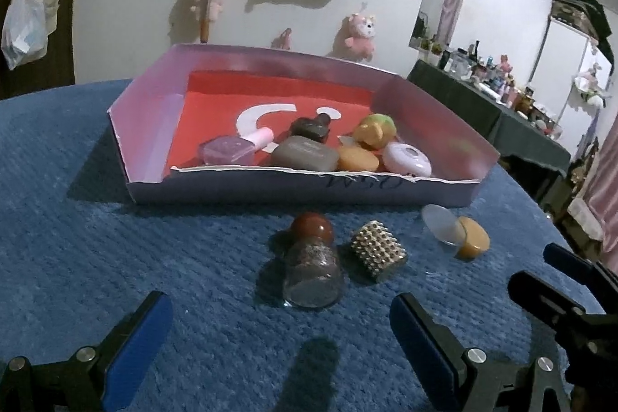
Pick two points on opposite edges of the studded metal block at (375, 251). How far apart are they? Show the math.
Real size ≈ 2.5 cm
Edge pixels: (361, 264), (394, 236)
Size in the image = √((394 - 361)² + (264 - 236)²) = 43 px
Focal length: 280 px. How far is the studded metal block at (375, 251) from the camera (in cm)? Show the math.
Distance = focal length × real size / size in the image = 280 × 2.5 / 43 = 16.3 cm
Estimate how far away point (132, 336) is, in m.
0.075
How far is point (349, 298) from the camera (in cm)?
14.9
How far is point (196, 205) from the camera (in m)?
0.181
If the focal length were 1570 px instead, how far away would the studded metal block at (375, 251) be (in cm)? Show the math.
Distance = focal length × real size / size in the image = 1570 × 2.5 / 43 = 91.3 cm
